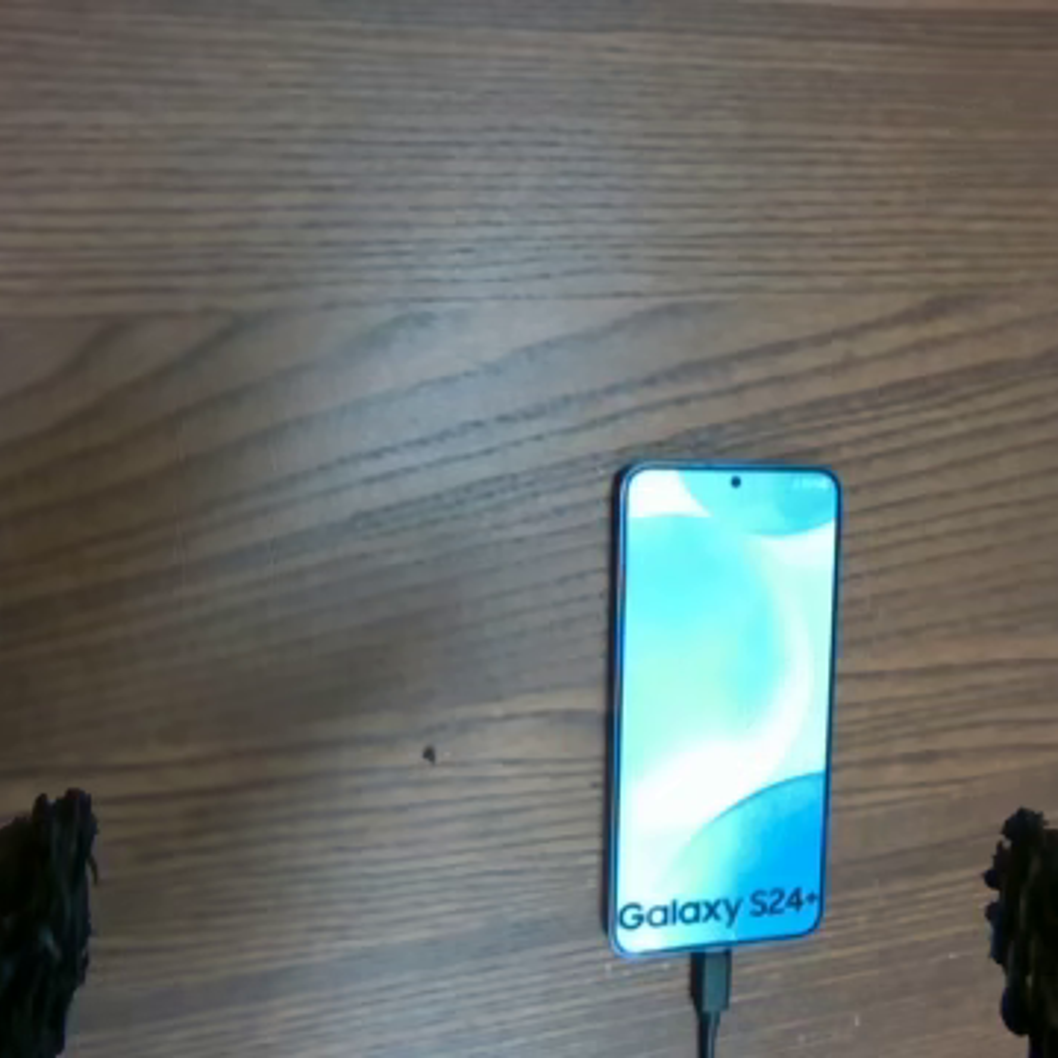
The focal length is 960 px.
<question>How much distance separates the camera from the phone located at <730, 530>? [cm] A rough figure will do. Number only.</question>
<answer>30</answer>
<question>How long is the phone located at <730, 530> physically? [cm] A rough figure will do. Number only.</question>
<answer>16</answer>
